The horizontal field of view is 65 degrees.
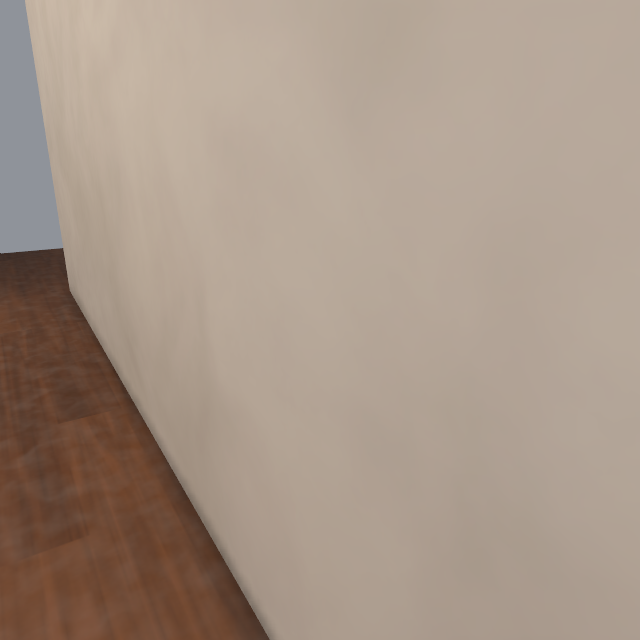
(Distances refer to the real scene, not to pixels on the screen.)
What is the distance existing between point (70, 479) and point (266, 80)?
0.807m

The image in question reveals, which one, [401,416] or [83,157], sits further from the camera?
[83,157]

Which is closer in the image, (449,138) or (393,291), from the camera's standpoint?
(449,138)

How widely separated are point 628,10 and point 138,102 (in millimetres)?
686

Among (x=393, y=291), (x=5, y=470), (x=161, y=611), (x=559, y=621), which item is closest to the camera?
(x=559, y=621)

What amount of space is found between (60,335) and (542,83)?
5.219 feet

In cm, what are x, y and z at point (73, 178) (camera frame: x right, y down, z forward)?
(-67.1, -38.5, 137.1)

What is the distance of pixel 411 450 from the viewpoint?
32.8 cm

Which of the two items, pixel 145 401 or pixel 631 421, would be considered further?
pixel 145 401

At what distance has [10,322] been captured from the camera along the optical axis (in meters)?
1.617

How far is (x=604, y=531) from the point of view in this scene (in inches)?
8.75

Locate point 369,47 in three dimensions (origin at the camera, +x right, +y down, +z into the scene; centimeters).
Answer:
(2.9, -16.1, 29.7)

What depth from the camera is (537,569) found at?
0.844ft

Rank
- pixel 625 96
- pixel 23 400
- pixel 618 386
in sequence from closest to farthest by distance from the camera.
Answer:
pixel 625 96 < pixel 618 386 < pixel 23 400

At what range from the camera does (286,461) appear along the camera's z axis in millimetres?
498

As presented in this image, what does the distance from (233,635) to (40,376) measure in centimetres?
91.3

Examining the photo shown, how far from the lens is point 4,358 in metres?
1.369

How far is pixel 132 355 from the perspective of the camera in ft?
3.561

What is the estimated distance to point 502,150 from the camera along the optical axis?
0.233 metres

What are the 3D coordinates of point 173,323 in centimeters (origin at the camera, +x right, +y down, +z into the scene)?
(-22.2, 0.5, 76.4)

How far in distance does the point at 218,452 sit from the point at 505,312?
524 mm

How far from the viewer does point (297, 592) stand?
1.742ft

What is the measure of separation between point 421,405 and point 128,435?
88.4 centimetres
